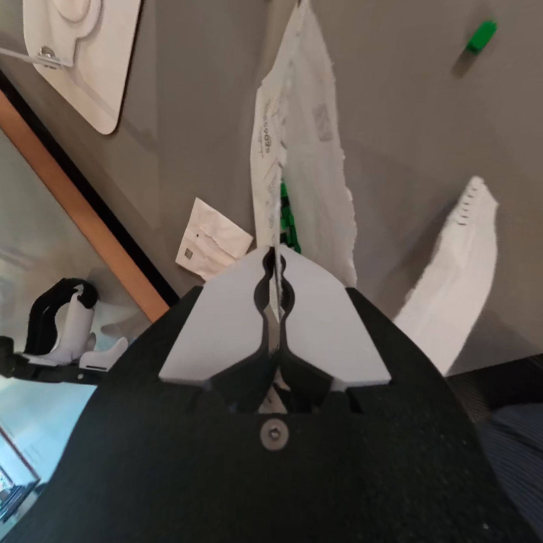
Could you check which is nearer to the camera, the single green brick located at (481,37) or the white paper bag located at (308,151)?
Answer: The white paper bag.
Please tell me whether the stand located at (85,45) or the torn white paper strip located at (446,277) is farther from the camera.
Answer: The stand.
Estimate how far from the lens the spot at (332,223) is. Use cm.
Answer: Approx. 11 cm.
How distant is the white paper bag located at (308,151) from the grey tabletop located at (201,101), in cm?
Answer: Approx. 18 cm.
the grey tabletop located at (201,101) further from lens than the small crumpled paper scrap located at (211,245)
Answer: No.
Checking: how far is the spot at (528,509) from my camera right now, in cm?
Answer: Approx. 18 cm.
